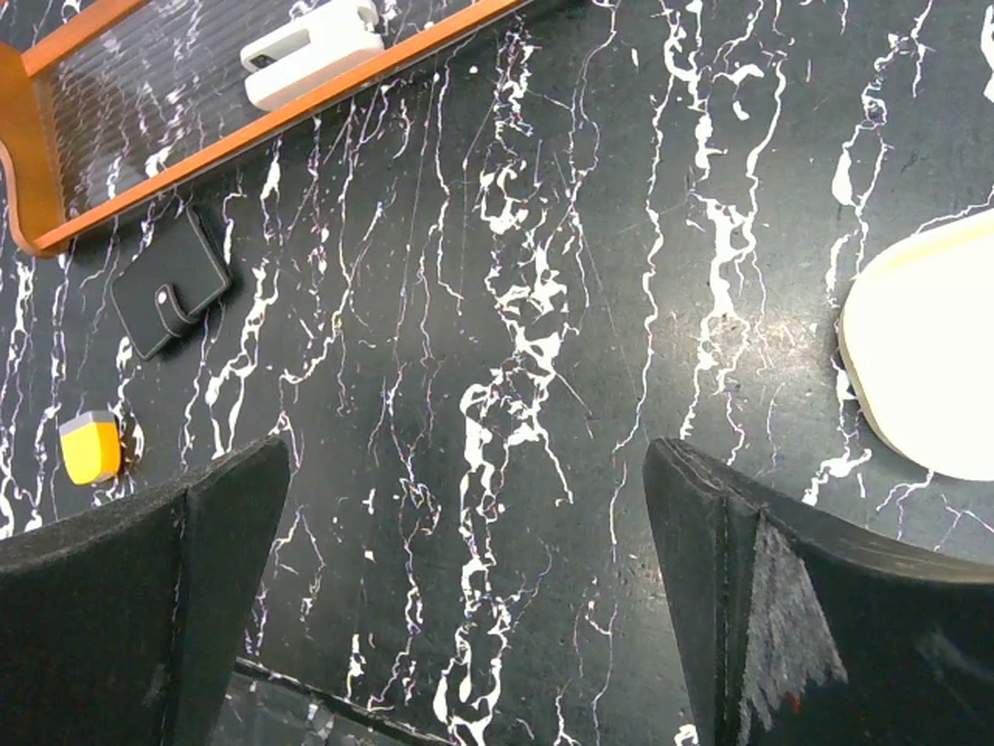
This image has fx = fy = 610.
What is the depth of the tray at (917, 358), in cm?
25.3
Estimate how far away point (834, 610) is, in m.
0.07
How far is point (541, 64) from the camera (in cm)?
36.5
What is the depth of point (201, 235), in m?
0.45
